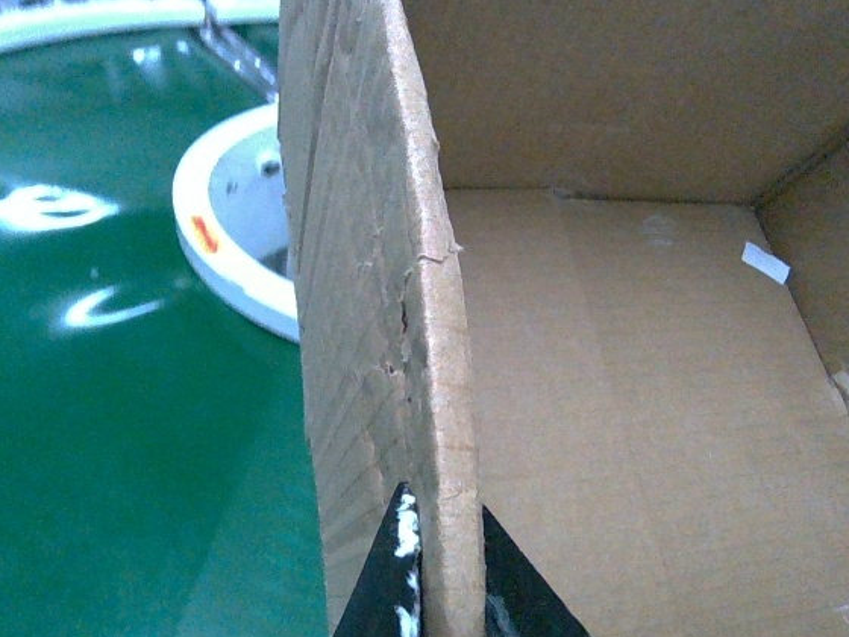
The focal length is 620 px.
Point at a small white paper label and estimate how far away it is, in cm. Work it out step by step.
Location: (776, 269)
Endpoints: (744, 250), (787, 276)
Span in the image = √((787 − 744)² + (276 − 250)²) = 50 px
Actual span ≈ 2.9 cm
Distance = focal length × actual span ÷ span in the image = 620 × 2.9 ÷ 50 = 36.0 cm
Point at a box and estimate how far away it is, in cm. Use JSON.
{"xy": [543, 337], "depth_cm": 31.0}
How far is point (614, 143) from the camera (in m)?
0.320
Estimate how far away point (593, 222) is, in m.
0.353
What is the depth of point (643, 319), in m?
0.332
